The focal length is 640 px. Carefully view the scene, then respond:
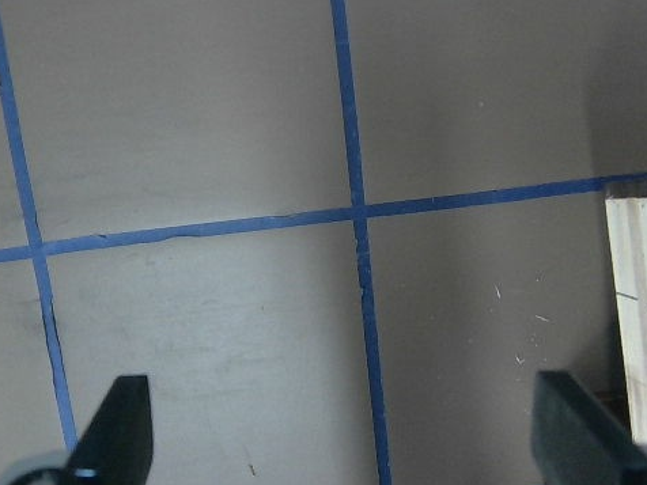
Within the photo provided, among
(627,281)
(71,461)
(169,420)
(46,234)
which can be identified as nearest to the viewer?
(71,461)

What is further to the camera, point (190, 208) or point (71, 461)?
point (190, 208)

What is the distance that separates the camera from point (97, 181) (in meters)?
0.446

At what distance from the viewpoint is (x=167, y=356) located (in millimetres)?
472

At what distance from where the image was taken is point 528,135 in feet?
1.488

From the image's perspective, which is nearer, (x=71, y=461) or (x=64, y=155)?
(x=71, y=461)

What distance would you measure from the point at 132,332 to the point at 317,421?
0.155m

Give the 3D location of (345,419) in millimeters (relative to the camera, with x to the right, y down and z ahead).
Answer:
(17, 134, 488)

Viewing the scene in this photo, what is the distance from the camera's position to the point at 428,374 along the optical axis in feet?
1.588

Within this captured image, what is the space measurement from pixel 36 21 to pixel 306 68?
189 millimetres

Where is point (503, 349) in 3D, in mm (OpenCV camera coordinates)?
(134, 80, 483)

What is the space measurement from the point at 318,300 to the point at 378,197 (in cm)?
8.7

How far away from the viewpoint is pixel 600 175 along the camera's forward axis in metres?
0.461

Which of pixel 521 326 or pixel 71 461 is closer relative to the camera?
pixel 71 461

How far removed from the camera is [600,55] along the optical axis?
0.446 m

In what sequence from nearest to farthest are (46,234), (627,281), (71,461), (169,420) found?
(71,461), (627,281), (46,234), (169,420)

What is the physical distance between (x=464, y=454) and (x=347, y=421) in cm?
9.4

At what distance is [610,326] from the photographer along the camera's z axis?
1.584ft

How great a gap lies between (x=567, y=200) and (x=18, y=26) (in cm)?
40.5

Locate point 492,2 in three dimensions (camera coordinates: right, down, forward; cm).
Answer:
(11.6, -16.5, 43.6)

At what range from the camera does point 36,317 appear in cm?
46.2

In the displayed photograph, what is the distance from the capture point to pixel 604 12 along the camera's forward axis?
17.35 inches

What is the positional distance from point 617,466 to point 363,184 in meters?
0.360
